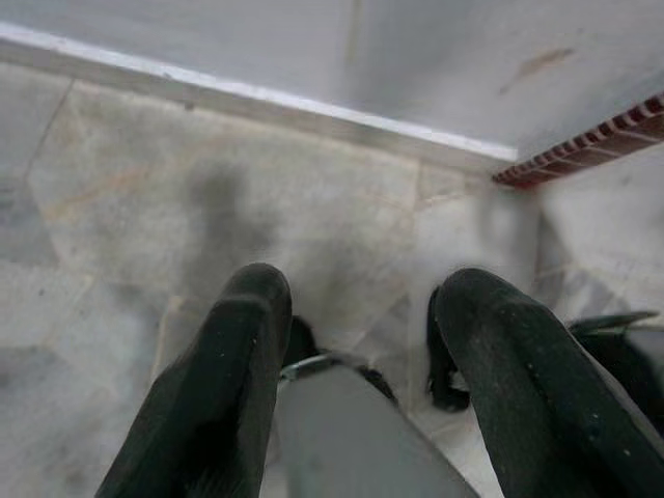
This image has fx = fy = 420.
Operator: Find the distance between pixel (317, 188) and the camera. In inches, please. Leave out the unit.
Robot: 26.4
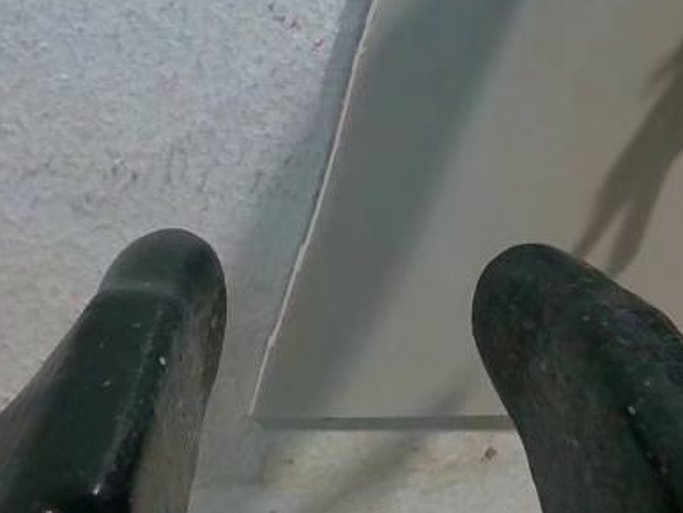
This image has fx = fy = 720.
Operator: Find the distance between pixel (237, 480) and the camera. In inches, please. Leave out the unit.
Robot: 8.2
